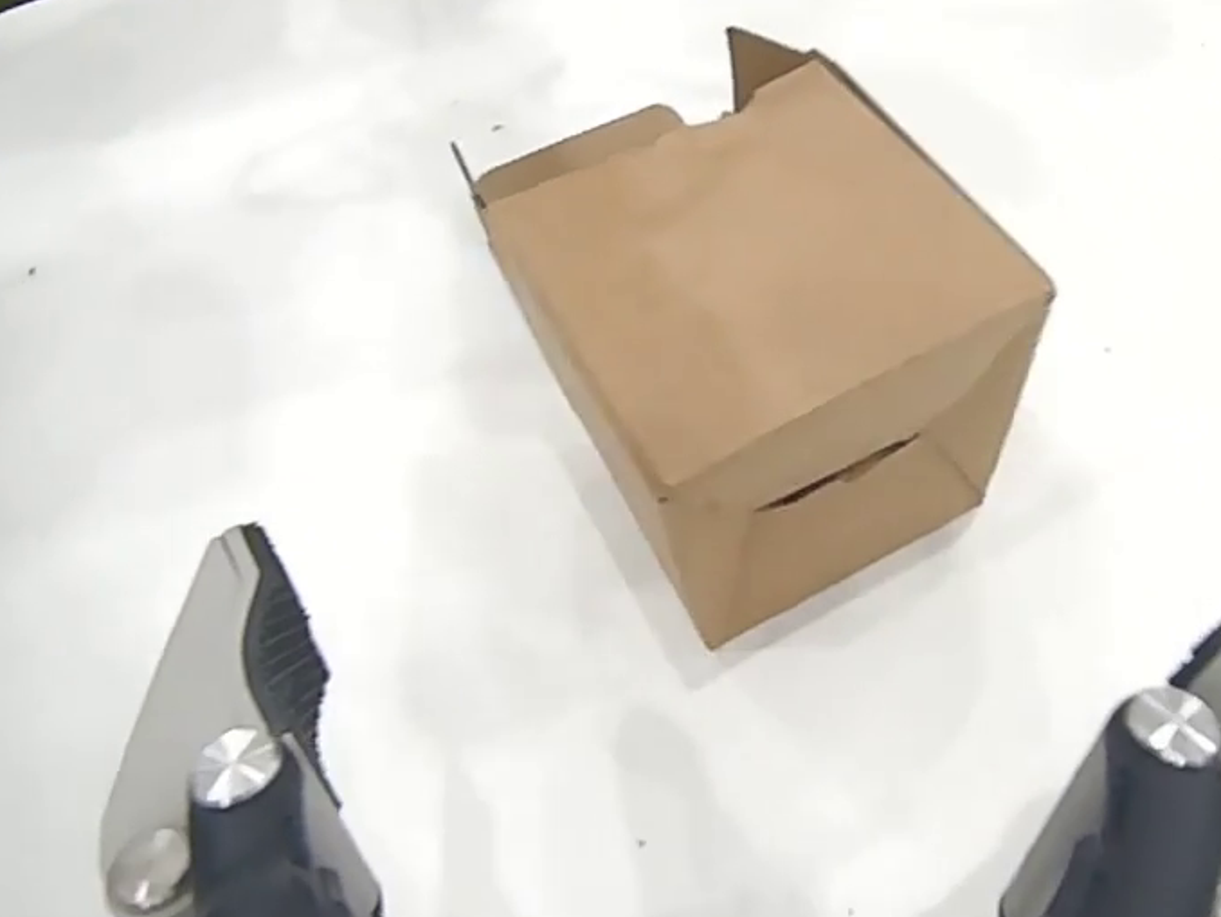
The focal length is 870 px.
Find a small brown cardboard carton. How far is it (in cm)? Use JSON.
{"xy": [789, 335], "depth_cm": 15.9}
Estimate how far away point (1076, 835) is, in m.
0.078
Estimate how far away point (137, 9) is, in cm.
38.6
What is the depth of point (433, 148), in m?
0.316
